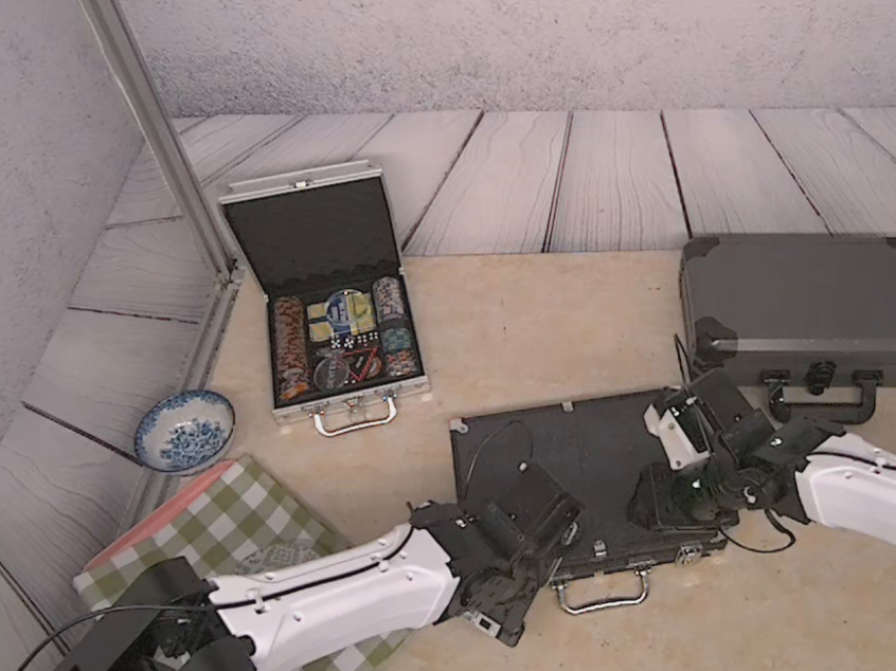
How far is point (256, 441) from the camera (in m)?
1.033
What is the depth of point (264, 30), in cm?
98.4
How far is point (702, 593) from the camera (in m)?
0.897
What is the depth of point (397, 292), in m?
1.149
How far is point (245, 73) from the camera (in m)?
1.035
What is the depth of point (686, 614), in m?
0.883
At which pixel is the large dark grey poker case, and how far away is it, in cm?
(823, 322), 102.6 cm
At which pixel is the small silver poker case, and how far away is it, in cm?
(344, 351), 110.1 cm
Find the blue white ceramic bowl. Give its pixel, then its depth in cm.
(185, 431), 101.8 cm
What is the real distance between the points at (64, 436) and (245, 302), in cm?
35.5
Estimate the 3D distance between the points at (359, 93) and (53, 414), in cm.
52.7
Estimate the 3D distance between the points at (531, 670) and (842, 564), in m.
0.373
